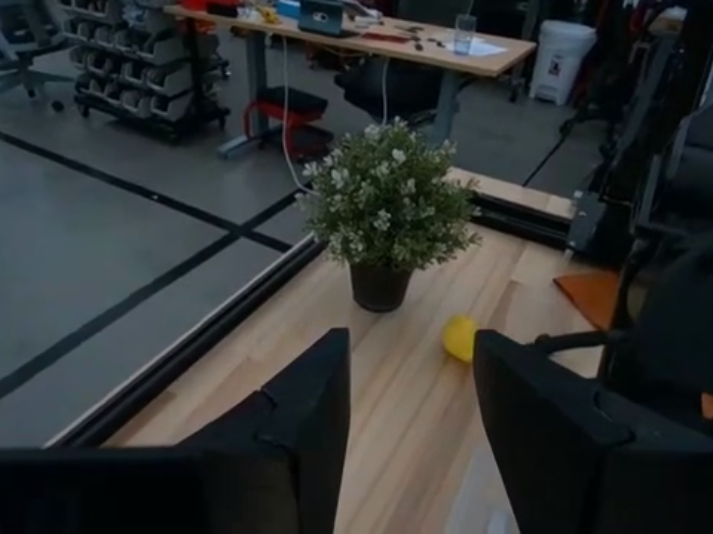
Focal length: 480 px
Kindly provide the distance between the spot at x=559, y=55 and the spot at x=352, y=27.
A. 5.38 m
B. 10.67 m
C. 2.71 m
C

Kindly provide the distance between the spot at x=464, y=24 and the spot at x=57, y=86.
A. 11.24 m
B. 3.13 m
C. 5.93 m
B

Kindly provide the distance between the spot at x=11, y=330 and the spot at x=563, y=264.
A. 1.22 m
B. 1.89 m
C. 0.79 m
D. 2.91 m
B

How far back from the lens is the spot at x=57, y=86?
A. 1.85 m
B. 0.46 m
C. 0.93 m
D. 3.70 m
D

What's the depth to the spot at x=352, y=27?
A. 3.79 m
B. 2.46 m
B

